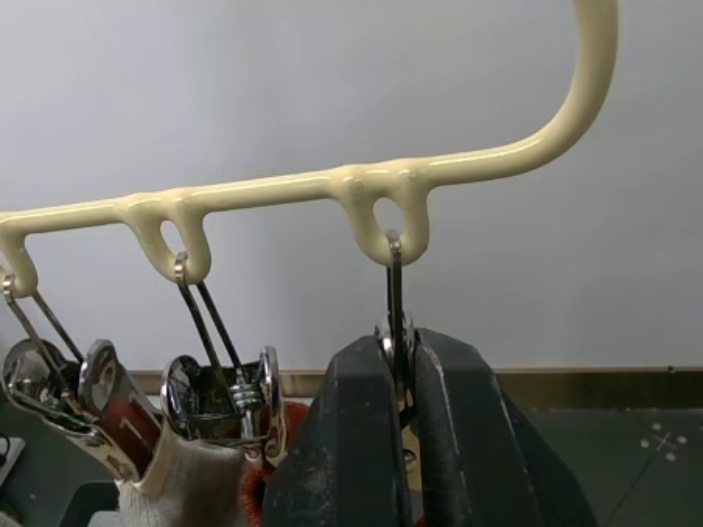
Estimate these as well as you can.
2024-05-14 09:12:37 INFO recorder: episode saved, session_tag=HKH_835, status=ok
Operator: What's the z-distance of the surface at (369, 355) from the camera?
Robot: about 9.1 cm
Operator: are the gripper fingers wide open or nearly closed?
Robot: They're nearly closed.
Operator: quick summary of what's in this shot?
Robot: A cream-coated rod with loops has metal clips hanging from it, with black gripper fingers around the rightmost one and a pale grey surface behind.
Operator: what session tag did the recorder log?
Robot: The session tag is HKH_835.
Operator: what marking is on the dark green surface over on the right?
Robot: small cross with pale dots around it
